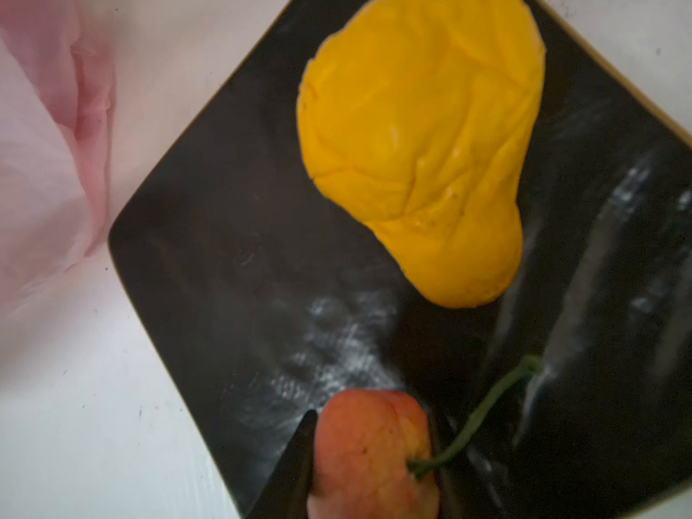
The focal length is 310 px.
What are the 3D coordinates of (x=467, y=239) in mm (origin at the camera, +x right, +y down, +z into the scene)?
(29, -4, 71)

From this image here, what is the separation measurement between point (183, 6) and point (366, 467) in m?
0.23

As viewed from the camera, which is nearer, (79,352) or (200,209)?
(200,209)

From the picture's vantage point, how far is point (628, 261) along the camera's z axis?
3.25 inches

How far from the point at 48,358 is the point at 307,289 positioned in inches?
8.16

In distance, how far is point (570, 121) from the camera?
8.8 cm

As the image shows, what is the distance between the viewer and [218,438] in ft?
0.47

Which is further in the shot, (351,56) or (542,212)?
(542,212)

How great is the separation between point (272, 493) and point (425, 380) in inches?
2.45

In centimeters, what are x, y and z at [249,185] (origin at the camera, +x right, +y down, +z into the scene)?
(-4.2, -3.1, 13.7)

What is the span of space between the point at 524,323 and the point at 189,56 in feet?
0.67

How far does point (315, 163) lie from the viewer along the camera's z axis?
0.07m

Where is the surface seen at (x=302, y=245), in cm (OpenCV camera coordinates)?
(-1.7, -0.5, 12.9)

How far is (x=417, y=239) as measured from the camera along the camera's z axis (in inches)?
2.85

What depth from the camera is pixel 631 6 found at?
0.304 feet

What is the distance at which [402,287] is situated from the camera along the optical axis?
0.11 metres

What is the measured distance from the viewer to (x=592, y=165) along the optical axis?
86 mm

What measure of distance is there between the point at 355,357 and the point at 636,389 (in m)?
0.09

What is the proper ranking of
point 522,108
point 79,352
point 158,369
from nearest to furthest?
point 522,108, point 158,369, point 79,352

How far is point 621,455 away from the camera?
83 millimetres

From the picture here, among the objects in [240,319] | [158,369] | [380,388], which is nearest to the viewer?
[380,388]

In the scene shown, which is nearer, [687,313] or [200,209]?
[687,313]
